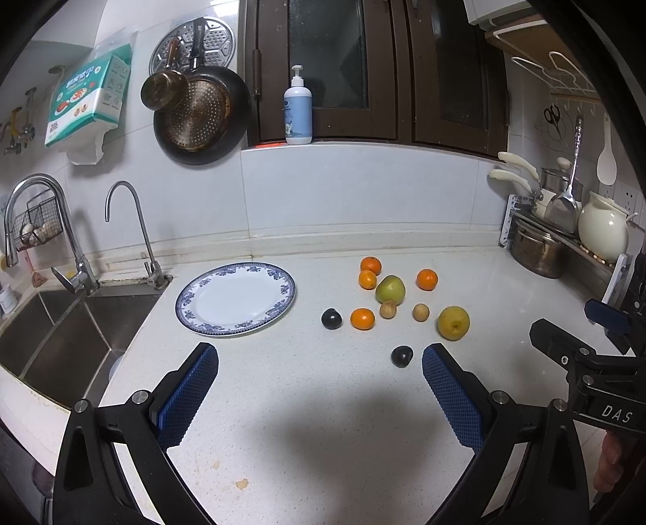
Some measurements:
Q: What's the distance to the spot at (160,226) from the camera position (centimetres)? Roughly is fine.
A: 52 cm
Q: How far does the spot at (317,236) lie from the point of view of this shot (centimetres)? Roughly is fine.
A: 56 cm
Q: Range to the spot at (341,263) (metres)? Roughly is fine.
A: 0.53 m
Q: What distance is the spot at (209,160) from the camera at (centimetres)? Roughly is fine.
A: 45 cm
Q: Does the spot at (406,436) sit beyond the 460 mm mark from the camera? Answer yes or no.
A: No
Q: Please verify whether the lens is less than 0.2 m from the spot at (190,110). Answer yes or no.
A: No
